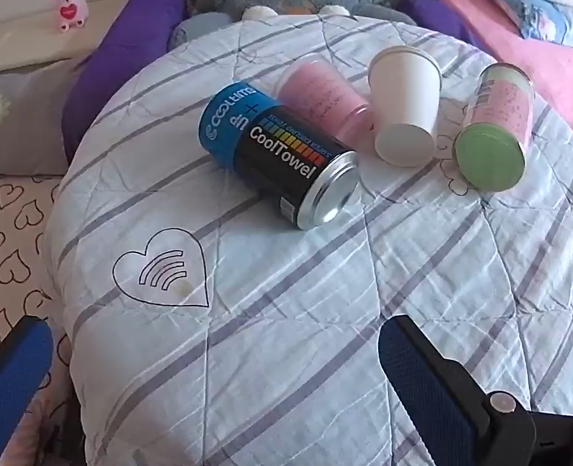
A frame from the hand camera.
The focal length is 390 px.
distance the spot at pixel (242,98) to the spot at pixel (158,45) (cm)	63.2
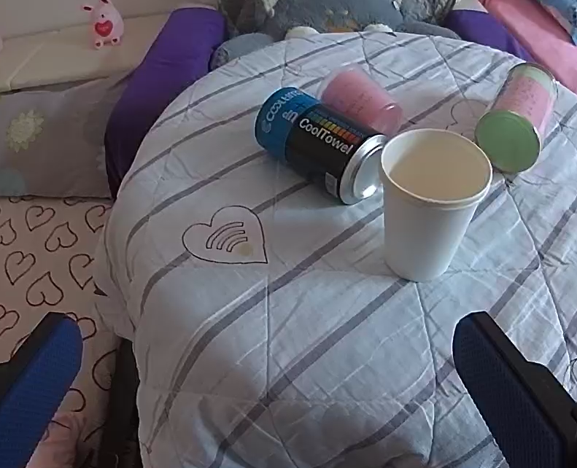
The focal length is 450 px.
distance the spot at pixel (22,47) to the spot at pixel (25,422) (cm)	166.9
